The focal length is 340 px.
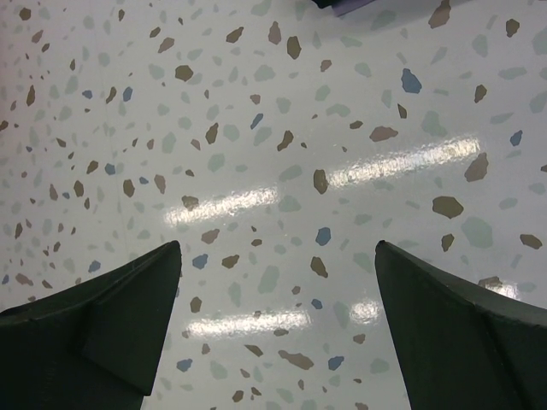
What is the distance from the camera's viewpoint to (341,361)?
272mm

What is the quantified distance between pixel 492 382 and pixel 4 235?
20.34 inches

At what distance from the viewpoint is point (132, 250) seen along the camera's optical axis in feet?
1.131

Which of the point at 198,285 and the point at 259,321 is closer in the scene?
the point at 259,321

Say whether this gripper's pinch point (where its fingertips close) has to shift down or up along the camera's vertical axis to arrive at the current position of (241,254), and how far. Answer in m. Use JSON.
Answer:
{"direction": "down", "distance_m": 0.022}

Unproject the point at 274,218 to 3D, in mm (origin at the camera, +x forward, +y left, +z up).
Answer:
(292, 5, -7)

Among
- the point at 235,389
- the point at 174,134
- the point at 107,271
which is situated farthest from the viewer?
the point at 107,271

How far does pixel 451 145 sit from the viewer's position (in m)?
0.246

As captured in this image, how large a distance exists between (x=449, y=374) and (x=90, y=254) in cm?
37.5

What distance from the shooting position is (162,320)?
126 millimetres

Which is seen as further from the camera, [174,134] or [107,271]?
[107,271]

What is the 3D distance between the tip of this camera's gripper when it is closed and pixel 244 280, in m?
0.162

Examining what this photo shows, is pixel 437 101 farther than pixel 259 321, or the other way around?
pixel 259 321

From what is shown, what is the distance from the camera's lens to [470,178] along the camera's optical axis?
0.793 feet

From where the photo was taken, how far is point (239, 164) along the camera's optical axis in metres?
0.304

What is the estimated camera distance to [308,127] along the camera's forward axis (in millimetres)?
283

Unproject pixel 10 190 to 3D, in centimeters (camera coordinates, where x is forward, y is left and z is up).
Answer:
(40.9, 33.2, 2.4)

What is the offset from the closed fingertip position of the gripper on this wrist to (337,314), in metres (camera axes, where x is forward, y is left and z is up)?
(0.124, -0.048, -0.067)

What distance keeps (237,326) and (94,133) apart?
0.258 metres

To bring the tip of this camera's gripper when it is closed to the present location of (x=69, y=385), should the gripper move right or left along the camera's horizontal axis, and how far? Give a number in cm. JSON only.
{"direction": "left", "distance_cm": 4.4}

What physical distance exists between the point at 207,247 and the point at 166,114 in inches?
5.43

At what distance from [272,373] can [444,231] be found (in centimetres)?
18.5

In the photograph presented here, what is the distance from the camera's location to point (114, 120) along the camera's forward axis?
0.354 m

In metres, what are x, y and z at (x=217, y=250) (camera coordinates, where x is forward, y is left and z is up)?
(0.311, 0.058, -0.037)

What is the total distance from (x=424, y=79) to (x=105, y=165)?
319 mm

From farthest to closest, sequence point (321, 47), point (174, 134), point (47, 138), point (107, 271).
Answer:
1. point (47, 138)
2. point (107, 271)
3. point (174, 134)
4. point (321, 47)

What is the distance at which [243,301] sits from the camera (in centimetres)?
30.1
